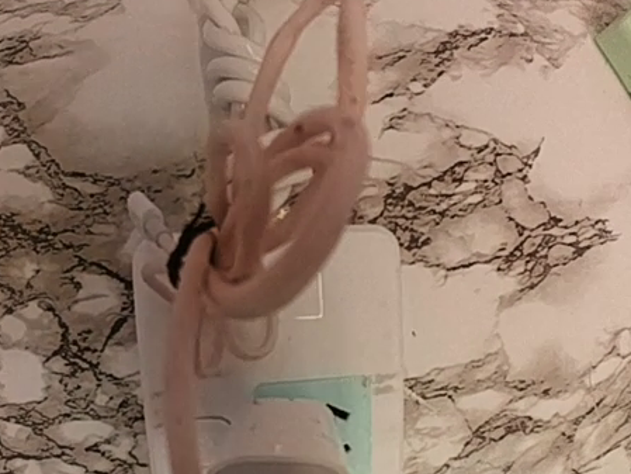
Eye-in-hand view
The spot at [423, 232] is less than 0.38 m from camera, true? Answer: yep
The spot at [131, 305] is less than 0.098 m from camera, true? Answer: nope
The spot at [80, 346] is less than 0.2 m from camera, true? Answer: yep
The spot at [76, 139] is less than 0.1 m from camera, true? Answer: nope
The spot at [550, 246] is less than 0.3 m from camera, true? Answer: yep
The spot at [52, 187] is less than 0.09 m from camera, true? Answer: nope
